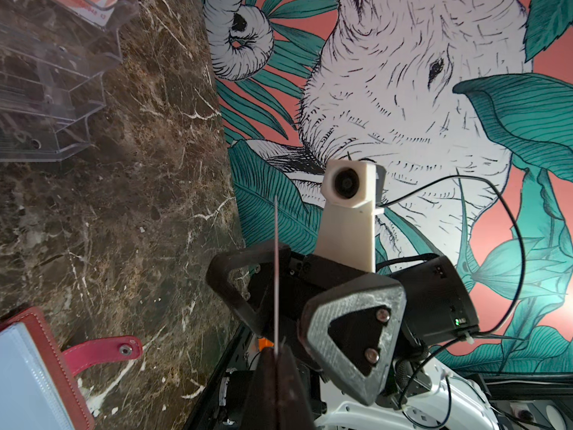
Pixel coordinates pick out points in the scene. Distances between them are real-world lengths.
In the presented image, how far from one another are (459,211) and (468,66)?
289 mm

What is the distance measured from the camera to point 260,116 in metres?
0.641

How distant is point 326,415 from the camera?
0.356 metres

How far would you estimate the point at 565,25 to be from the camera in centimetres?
53.0

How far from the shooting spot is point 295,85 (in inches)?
24.37

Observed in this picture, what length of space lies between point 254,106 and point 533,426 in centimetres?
91.4

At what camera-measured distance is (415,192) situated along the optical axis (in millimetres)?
604

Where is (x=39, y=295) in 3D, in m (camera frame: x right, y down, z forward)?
(-0.175, 0.053, 0.175)

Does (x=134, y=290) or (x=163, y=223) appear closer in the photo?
(x=134, y=290)

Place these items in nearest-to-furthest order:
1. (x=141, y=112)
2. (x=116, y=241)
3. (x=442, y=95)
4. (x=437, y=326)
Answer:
1. (x=437, y=326)
2. (x=116, y=241)
3. (x=141, y=112)
4. (x=442, y=95)

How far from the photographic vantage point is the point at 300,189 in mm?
654

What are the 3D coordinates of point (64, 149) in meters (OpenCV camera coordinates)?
(-0.185, -0.051, 0.205)

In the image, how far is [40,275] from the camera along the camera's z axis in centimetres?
17.7

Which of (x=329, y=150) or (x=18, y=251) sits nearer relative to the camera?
(x=18, y=251)

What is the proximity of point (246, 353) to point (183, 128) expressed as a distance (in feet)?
1.312

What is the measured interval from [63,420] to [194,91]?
0.444 m

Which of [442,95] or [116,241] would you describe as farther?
[442,95]

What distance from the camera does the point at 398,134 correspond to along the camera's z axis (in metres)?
0.602

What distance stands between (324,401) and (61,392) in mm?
307

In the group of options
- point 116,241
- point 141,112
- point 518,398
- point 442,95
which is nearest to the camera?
point 116,241

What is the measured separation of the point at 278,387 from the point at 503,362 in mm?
824

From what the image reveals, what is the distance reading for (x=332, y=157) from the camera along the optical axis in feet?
2.070

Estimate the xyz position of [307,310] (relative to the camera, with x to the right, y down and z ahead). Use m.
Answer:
(0.009, 0.039, 0.114)
